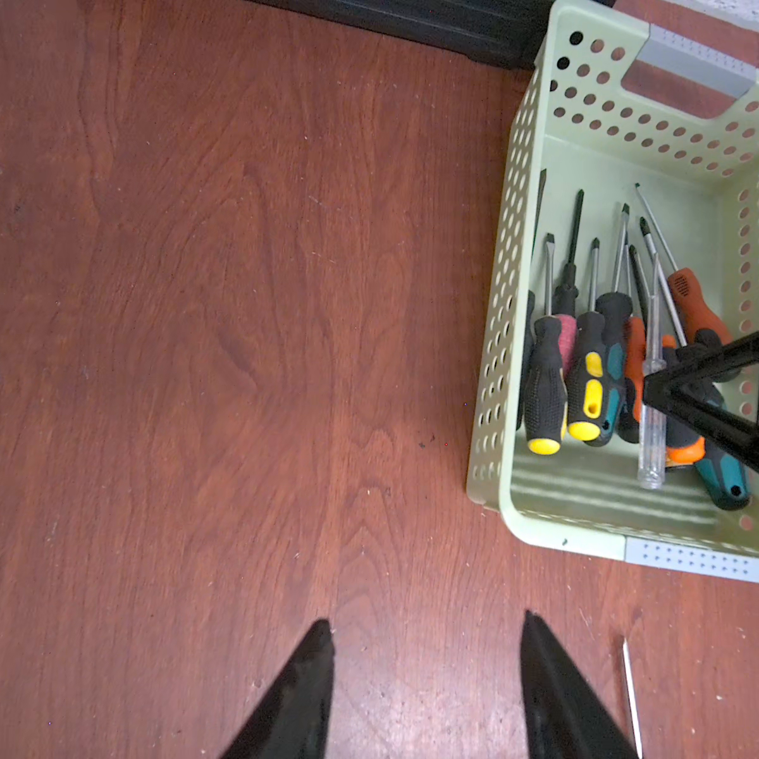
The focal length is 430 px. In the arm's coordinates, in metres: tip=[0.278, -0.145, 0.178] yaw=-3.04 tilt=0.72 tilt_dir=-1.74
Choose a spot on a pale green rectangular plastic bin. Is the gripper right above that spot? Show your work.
Pale green rectangular plastic bin: at (602, 138)
Going straight down, the gripper lands at: (368, 539)
Offset right in the image ≈ 0.172 m
Offset up in the image ≈ 0.277 m
Image right, in the arm's axes = (cos(yaw), sin(yaw)) = (cos(-3.04), sin(-3.04)) = (-0.995, -0.101)
Image up, in the arm's axes = (-sin(yaw), cos(yaw)) = (0.101, -0.995)
Move = offset right × image right + offset up × image up = 0.172 × (-0.995, -0.101) + 0.277 × (0.101, -0.995) = (-0.143, -0.293) m
Target = tip + move = (0.278, -0.145) + (-0.143, -0.293) = (0.135, -0.438) m
Length of the move = √((-0.143)² + (-0.293)²) = 0.326 m
Lined up (within 0.02 m)? 0.326 ≥ 0.02, so no
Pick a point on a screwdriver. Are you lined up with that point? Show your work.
Screwdriver: at (543, 381)
Going straight down, the gripper lands at: (368, 539)
Offset right in the image ≈ 0.096 m
Offset up in the image ≈ 0.085 m
Image right, in the arm's axes = (cos(yaw), sin(yaw)) = (cos(-3.04), sin(-3.04)) = (-0.995, -0.101)
Image up, in the arm's axes = (-sin(yaw), cos(yaw)) = (0.101, -0.995)
Move = offset right × image right + offset up × image up = 0.096 × (-0.995, -0.101) + 0.085 × (0.101, -0.995) = (-0.087, -0.094) m
Target = tip + move = (0.278, -0.145) + (-0.087, -0.094) = (0.191, -0.239) m
Length of the move = √((-0.087)² + (-0.094)²) = 0.128 m
Lined up (within 0.02 m)? 0.128 ≥ 0.02, so no
